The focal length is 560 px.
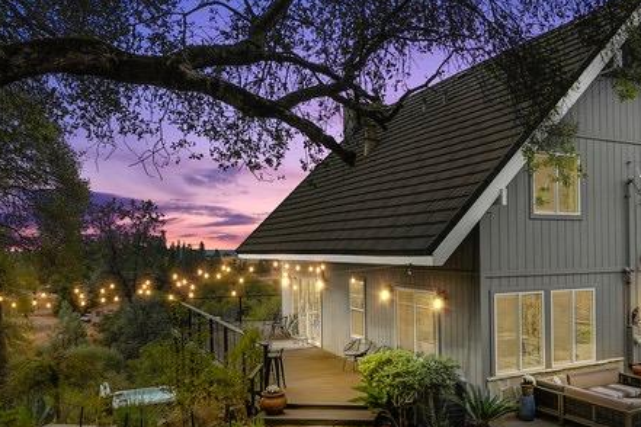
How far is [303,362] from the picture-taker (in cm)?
1515

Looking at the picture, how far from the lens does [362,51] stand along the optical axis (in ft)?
20.3

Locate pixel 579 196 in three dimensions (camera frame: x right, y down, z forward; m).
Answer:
(5.66, -0.36, 11.35)

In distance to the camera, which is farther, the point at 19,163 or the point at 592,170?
the point at 19,163

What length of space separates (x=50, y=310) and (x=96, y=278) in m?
5.08

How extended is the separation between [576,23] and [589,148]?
6.74 m

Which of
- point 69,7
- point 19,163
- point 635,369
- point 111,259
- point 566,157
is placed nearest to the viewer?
point 69,7

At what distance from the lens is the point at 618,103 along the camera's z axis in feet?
38.8

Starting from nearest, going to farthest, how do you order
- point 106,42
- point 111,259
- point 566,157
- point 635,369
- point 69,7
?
point 106,42 < point 69,7 < point 566,157 < point 635,369 < point 111,259

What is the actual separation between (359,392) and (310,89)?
662 centimetres

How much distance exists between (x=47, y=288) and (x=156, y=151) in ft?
45.2

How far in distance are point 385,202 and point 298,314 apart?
7.60 metres

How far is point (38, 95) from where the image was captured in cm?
746

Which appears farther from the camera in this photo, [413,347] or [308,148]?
[413,347]

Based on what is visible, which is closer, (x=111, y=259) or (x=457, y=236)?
(x=457, y=236)

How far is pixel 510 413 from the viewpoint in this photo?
10.2 meters

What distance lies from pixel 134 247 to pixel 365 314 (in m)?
21.3

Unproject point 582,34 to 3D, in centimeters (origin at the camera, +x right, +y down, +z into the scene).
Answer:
(291, -197, 587)

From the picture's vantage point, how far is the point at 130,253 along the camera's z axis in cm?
3286

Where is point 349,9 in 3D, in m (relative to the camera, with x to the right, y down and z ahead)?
(0.40, -2.17, 6.29)

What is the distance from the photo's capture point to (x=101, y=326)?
83.1 feet

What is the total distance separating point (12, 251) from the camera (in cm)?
1759

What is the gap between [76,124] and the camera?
7.16 metres
